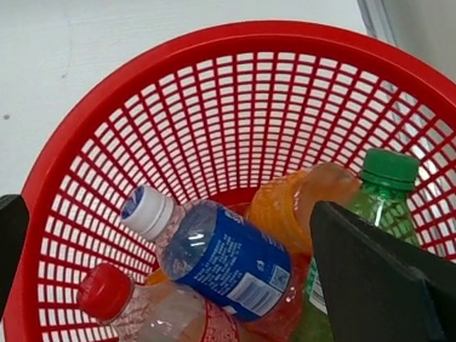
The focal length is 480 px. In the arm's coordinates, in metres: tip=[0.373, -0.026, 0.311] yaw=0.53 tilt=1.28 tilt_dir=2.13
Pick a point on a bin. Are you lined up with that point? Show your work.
Bin: pixel (284, 35)
Spot straight below the gripper: (202, 280)
Offset right in the image ~ 0.051 m
Offset up in the image ~ 0.119 m
Image right, in the arm's axes = (cos(yaw), sin(yaw)) = (cos(0.53), sin(0.53)) = (0.863, 0.506)
Image up, in the arm's axes = (-sin(yaw), cos(yaw)) = (-0.506, 0.863)
Move = offset right * image right + offset up * image up = 0.051 * (0.863, 0.506) + 0.119 * (-0.506, 0.863) = (-0.016, 0.129) m
New position = tip + move = (0.373, -0.026) + (-0.016, 0.129) = (0.357, 0.103) m
Length of the move = sqrt((-0.016)**2 + 0.129**2) = 0.130 m
Lined up (within 0.02 m)? 0.130 >= 0.02, so no
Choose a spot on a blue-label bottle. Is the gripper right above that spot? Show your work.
Blue-label bottle: pixel (229, 261)
Spot straight below the gripper: (202, 280)
Offset right in the image ~ 0.017 m
Offset up in the image ~ 0.012 m
Image right, in the arm's axes = (cos(yaw), sin(yaw)) = (cos(0.53), sin(0.53)) = (0.863, 0.506)
Image up, in the arm's axes = (-sin(yaw), cos(yaw)) = (-0.506, 0.863)
Move = offset right * image right + offset up * image up = 0.017 * (0.863, 0.506) + 0.012 * (-0.506, 0.863) = (0.009, 0.019) m
New position = tip + move = (0.373, -0.026) + (0.009, 0.019) = (0.382, -0.007) m
Length of the move = sqrt(0.009**2 + 0.019**2) = 0.021 m
Lined up (within 0.02 m)? 0.021 >= 0.02, so no
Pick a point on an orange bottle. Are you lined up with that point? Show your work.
Orange bottle: pixel (302, 200)
Spot straight below the gripper: (202, 280)
Offset right in the image ~ 0.067 m
Offset up in the image ~ 0.055 m
Image right, in the arm's axes = (cos(yaw), sin(yaw)) = (cos(0.53), sin(0.53)) = (0.863, 0.506)
Image up, in the arm's axes = (-sin(yaw), cos(yaw)) = (-0.506, 0.863)
Move = offset right * image right + offset up * image up = 0.067 * (0.863, 0.506) + 0.055 * (-0.506, 0.863) = (0.030, 0.081) m
New position = tip + move = (0.373, -0.026) + (0.030, 0.081) = (0.403, 0.055) m
Length of the move = sqrt(0.030**2 + 0.081**2) = 0.086 m
Lined up (within 0.02 m)? 0.086 >= 0.02, so no
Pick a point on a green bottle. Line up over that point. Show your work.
Green bottle: pixel (381, 194)
Spot straight below the gripper: (202, 280)
Offset right in the image ~ 0.100 m
Offset up in the image ~ 0.039 m
Image right, in the arm's axes = (cos(yaw), sin(yaw)) = (cos(0.53), sin(0.53)) = (0.863, 0.506)
Image up, in the arm's axes = (-sin(yaw), cos(yaw)) = (-0.506, 0.863)
Move = offset right * image right + offset up * image up = 0.100 * (0.863, 0.506) + 0.039 * (-0.506, 0.863) = (0.067, 0.084) m
New position = tip + move = (0.373, -0.026) + (0.067, 0.084) = (0.440, 0.058) m
Length of the move = sqrt(0.067**2 + 0.084**2) = 0.107 m
Already lined up (within 0.02 m)? 0.107 >= 0.02, so no
